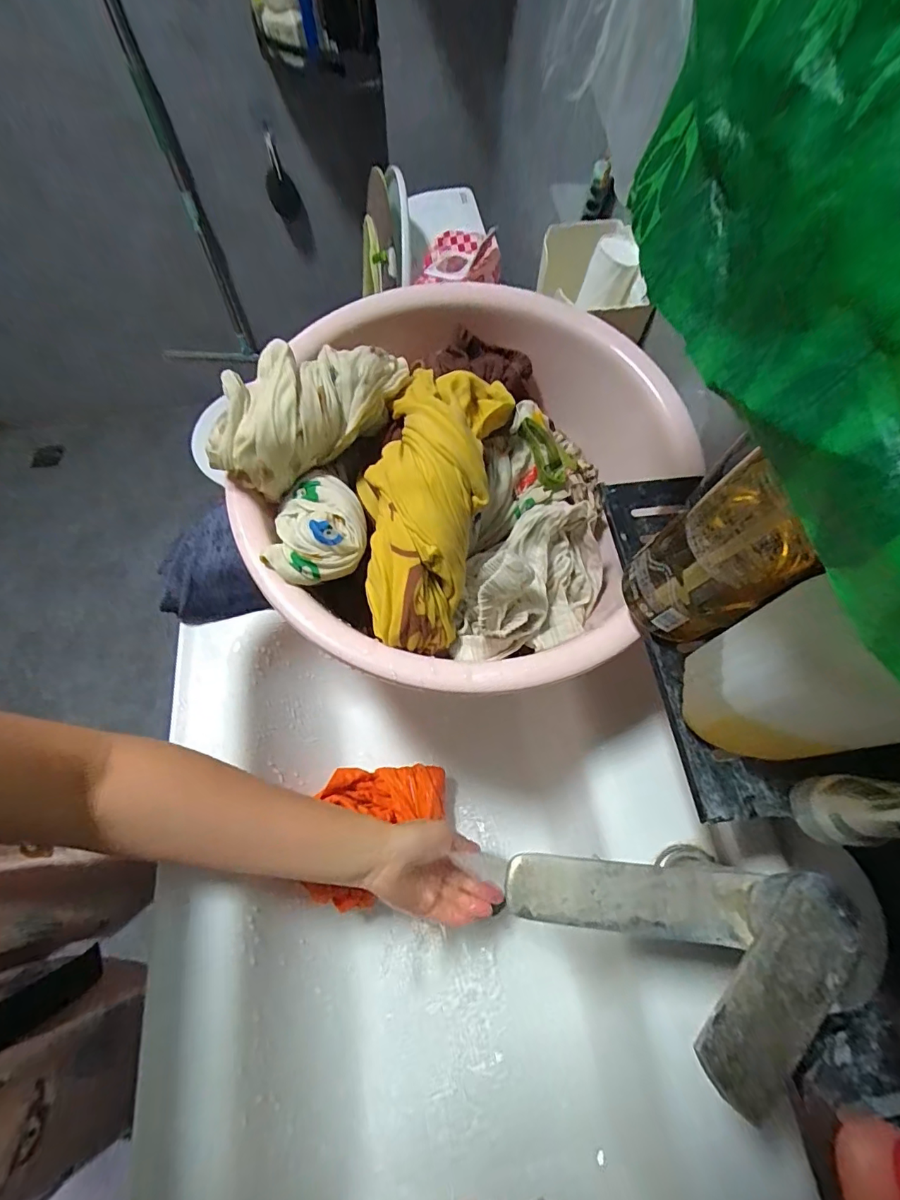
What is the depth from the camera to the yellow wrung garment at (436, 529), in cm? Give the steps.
Edge pixels: (456, 370), (385, 645)
Actual size across the view: about 21.7 cm
Size in the image = sqrt((456 - 385)^2 + (645 - 370)^2) = 284 px
Focal length: about 480 px
Depth = focal length * actual size / size in the image = 480 * 21.7 / 284 = 36.7 cm
